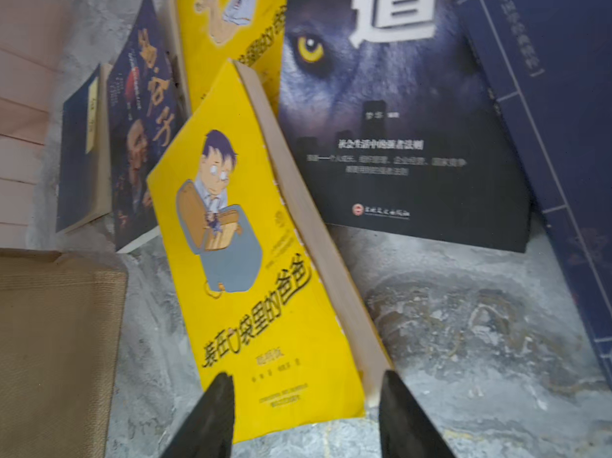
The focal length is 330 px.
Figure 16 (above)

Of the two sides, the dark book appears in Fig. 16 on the left.
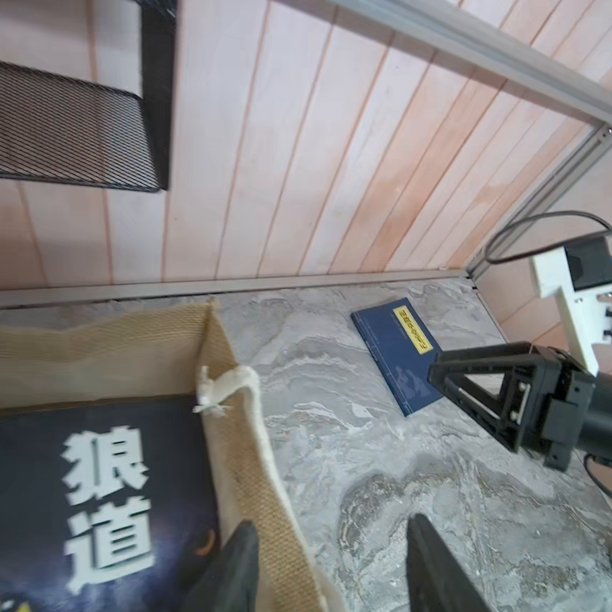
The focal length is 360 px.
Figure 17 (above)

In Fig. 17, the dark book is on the left.
